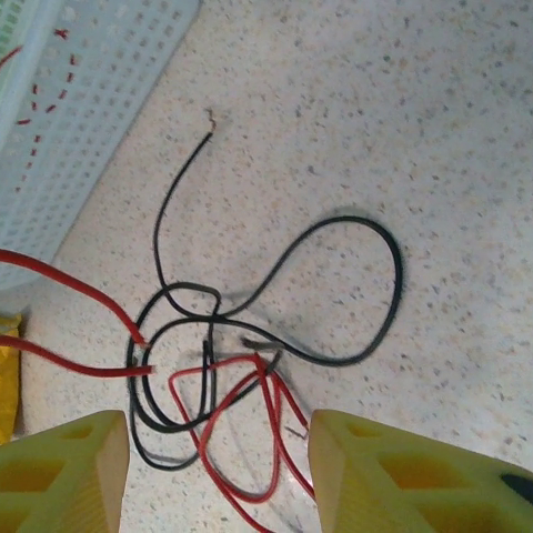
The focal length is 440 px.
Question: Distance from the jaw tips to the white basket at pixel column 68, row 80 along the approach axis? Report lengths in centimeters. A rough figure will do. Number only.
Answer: 19

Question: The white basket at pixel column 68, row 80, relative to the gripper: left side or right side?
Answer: left

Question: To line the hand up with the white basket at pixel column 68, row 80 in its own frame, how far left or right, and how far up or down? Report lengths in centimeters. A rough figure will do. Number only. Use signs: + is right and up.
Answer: (-8, 6)

